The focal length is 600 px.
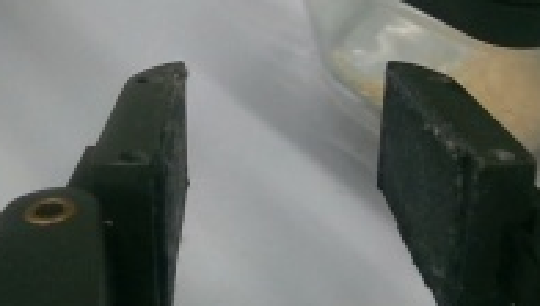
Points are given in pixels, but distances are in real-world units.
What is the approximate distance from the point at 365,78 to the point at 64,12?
0.12m

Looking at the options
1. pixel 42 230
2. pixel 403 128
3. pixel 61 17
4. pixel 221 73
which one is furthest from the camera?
pixel 61 17

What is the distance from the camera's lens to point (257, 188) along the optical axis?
0.18 metres

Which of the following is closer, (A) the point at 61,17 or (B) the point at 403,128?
(B) the point at 403,128

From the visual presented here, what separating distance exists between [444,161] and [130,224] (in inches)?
1.67

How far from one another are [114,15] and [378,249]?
5.08 inches

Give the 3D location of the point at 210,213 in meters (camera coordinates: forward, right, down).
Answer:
(0.182, -0.018, 0.018)

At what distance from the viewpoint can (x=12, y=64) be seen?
0.22 meters

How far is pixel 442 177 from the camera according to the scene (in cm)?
8.4

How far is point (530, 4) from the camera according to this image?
0.304 ft

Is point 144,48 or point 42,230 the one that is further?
point 144,48

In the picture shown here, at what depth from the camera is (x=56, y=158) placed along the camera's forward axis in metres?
0.20

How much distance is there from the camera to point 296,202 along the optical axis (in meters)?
0.18

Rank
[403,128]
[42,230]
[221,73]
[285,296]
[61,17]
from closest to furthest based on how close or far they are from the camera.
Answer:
[42,230], [403,128], [285,296], [221,73], [61,17]

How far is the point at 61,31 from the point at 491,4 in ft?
0.57

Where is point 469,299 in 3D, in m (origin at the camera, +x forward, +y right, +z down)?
(0.083, 0.026, 0.019)

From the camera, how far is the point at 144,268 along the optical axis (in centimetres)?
7.9

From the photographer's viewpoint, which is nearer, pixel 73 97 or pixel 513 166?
pixel 513 166

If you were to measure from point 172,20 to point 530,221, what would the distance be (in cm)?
16.1

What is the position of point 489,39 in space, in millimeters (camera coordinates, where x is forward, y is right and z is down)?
(107, 39, -20)

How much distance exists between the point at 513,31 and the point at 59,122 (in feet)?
0.52

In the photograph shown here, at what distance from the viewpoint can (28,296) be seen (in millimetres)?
60

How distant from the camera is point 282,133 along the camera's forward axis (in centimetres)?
18.5
